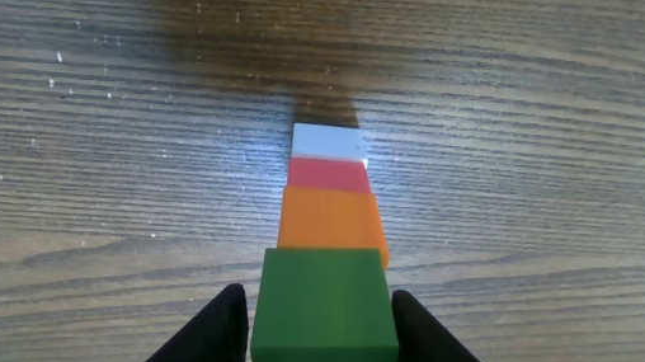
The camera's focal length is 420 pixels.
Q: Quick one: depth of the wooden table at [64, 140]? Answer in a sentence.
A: The camera sees the wooden table at [64, 140] at a depth of 16.0 centimeters.
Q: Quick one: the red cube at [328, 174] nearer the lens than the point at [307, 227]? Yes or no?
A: no
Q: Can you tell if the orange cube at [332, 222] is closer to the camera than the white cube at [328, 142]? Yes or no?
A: yes
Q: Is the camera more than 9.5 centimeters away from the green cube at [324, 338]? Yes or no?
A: no
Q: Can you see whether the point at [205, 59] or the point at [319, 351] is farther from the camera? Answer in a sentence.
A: Measured from the camera, the farther of the point at [205, 59] and the point at [319, 351] is the point at [205, 59].
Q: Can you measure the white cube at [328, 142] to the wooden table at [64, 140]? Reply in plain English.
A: Straight-line distance, the white cube at [328, 142] to the wooden table at [64, 140]: 10.4 centimeters.
